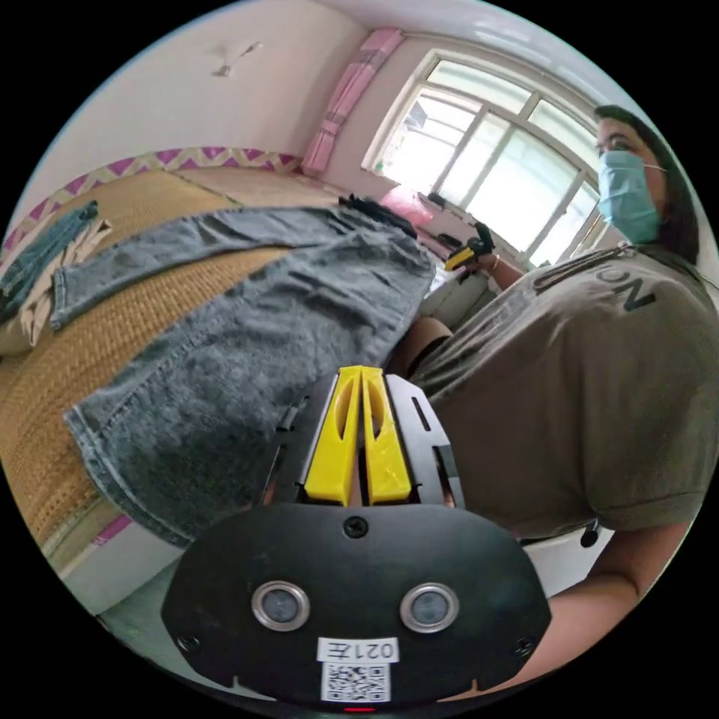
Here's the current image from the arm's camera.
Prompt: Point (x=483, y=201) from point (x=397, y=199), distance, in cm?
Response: Just about 128.5 cm.

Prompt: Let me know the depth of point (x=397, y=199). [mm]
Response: Around 1551 mm.

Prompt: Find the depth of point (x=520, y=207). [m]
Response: The camera is 1.670 m from point (x=520, y=207).

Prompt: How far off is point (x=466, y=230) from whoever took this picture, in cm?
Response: Approximately 196.6 cm.

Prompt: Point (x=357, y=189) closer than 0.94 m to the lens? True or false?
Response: False.

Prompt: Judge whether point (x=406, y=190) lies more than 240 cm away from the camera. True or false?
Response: False.

